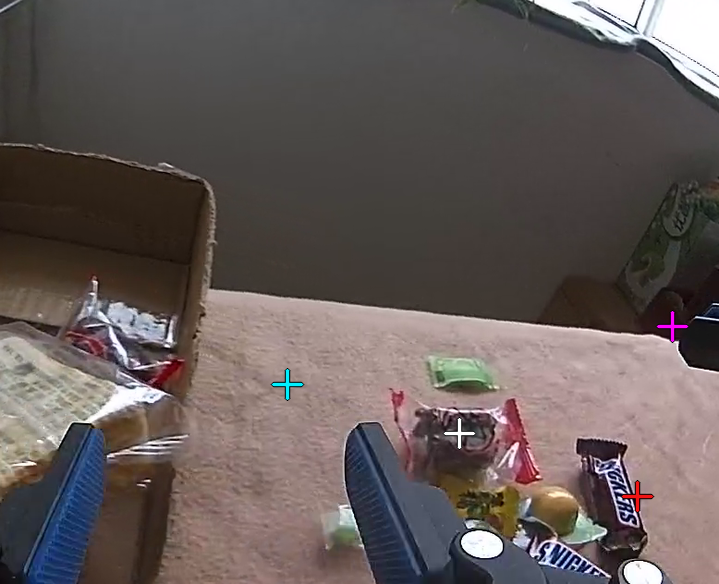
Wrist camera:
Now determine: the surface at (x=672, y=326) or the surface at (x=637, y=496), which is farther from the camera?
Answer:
The surface at (x=672, y=326)
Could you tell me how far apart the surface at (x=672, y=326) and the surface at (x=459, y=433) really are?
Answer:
83.9cm
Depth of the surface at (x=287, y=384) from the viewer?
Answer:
30.5cm
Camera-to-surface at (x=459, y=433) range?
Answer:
28.5cm
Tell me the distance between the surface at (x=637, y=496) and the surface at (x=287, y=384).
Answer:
24.3cm
